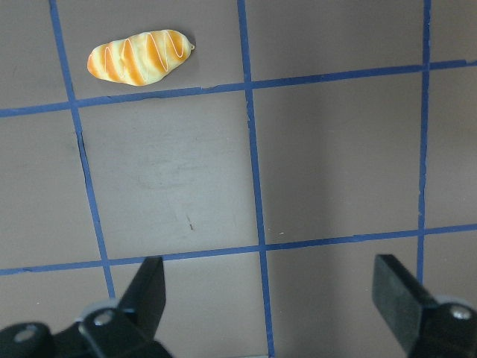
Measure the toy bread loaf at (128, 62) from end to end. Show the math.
True span ≈ 13.3 cm
Endpoints: (92, 73), (192, 45)
Apparent span = √((192 - 92)² + (73 - 45)²) = 104 px
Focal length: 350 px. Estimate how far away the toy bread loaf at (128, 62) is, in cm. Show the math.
Distance from the camera = focal length × true span / apparent span = 350 × 13.3 / 104 = 44.8 cm
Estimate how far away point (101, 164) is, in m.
0.494
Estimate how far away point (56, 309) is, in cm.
55.2
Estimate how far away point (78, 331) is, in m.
0.097
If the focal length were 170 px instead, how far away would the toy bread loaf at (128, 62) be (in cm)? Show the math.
Distance from the camera = focal length × true span / apparent span = 170 × 13.3 / 104 = 21.7 cm
